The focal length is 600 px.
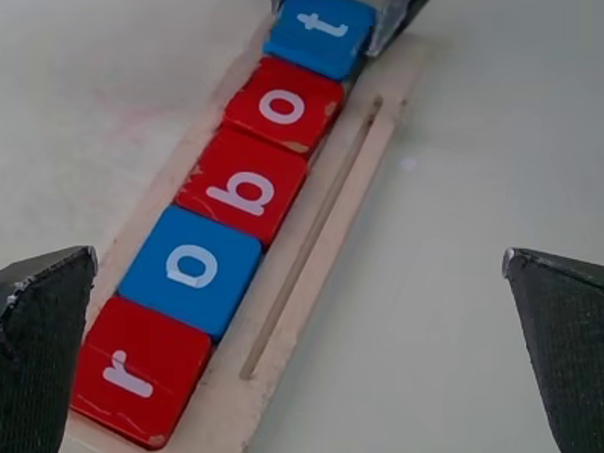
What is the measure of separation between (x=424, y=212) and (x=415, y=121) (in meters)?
0.04

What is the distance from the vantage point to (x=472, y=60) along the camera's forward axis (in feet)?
0.74

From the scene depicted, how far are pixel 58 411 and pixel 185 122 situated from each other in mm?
130

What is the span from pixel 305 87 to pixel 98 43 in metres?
0.08

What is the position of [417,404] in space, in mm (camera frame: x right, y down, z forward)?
(31, 48, 165)

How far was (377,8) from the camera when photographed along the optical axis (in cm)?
23.2

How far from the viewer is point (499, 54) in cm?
22.7

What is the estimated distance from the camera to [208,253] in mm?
167

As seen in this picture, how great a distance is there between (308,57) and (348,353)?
0.10 metres

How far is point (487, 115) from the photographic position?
0.21 metres

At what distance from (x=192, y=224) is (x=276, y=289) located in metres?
0.03

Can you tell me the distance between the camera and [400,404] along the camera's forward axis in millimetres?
165

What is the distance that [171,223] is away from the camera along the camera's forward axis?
17.0 centimetres

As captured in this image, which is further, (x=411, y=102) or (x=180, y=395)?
(x=411, y=102)

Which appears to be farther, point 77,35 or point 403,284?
point 77,35

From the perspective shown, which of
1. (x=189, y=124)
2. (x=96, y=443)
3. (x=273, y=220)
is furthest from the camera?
(x=189, y=124)

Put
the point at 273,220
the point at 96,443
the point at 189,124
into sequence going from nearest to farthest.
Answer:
the point at 96,443 < the point at 273,220 < the point at 189,124

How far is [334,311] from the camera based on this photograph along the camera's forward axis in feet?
0.57

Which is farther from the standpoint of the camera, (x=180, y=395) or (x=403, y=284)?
(x=403, y=284)

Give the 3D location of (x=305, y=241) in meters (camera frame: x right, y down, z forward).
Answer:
(0.001, 0.005, 0.181)

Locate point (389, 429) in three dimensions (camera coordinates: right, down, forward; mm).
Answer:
(23, 54, 161)

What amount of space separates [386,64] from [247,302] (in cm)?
10.4

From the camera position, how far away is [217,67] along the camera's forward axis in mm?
211
